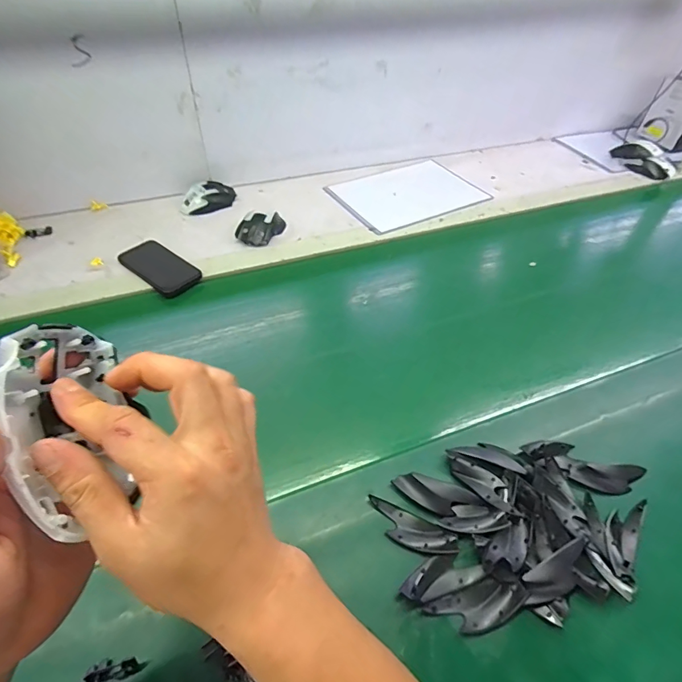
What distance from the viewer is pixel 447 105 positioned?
93.4 centimetres

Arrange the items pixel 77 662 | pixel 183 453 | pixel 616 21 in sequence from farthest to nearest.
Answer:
1. pixel 616 21
2. pixel 77 662
3. pixel 183 453

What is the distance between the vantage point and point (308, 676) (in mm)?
230

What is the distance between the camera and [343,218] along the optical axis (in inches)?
31.58

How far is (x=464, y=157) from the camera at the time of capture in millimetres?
1007

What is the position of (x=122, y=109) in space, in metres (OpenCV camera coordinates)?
(-0.488, -0.517, 0.929)

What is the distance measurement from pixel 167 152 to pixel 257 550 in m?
1.198

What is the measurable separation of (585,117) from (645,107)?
144 millimetres

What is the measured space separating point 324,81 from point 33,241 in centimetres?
59.4

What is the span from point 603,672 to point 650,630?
0.068 metres

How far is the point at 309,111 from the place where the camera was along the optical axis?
0.817 meters

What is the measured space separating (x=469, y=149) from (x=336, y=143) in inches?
14.26

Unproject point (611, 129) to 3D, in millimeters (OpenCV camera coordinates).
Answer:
(709, -554, 1090)

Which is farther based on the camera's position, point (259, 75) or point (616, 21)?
point (616, 21)

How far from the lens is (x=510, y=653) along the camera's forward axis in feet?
1.270

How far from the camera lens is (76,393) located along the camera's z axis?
0.736ft

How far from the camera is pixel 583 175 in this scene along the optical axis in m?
0.973

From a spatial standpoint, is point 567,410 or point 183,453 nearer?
point 183,453

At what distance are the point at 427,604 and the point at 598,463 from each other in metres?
0.267

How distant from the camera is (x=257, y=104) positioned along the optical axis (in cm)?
77.7

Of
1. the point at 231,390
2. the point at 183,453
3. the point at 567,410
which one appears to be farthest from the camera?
the point at 567,410

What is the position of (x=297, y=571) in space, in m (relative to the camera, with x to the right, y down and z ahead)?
(-0.027, 0.144, 0.259)

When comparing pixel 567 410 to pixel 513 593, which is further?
pixel 567 410
